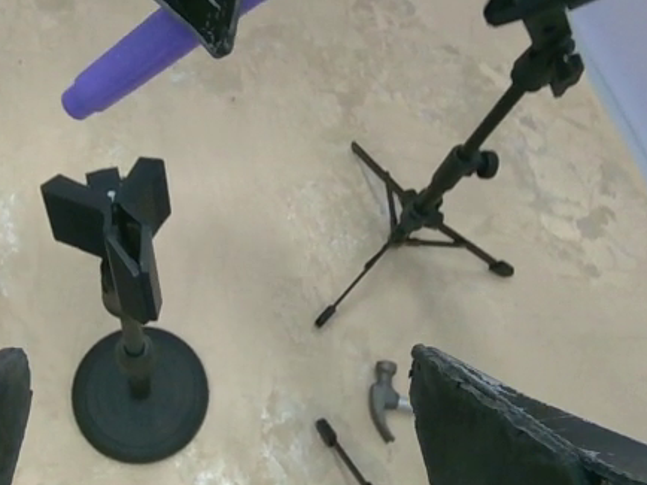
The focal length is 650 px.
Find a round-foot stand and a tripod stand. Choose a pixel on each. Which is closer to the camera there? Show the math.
Round-foot stand: pixel (139, 429), depth ≈ 50.8 cm
Tripod stand: pixel (547, 66), depth ≈ 36.0 cm
Comparison: 36.0 < 50.8
Answer: tripod stand
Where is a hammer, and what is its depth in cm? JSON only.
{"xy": [385, 399], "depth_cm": 53.3}
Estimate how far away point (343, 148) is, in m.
0.64
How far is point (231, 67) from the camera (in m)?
0.67
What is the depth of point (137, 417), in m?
0.51
